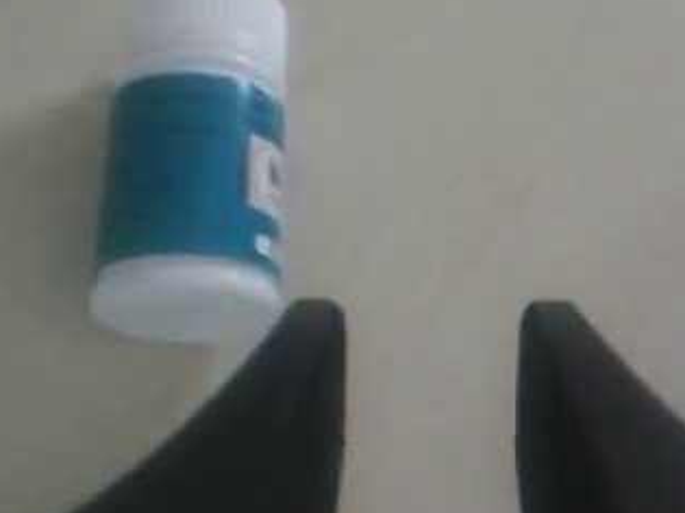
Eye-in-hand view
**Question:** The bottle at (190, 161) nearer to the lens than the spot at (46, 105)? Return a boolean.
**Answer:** true

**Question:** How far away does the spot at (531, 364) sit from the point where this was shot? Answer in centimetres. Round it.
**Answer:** Around 11 centimetres.

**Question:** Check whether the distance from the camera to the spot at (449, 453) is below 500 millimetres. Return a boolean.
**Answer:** true

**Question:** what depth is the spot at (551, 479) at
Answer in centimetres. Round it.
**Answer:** I'd say 10 centimetres.

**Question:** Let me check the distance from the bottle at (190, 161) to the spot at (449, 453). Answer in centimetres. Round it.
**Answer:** Estimated: 8 centimetres.

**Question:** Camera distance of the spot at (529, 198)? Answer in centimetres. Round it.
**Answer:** I'd say 25 centimetres.

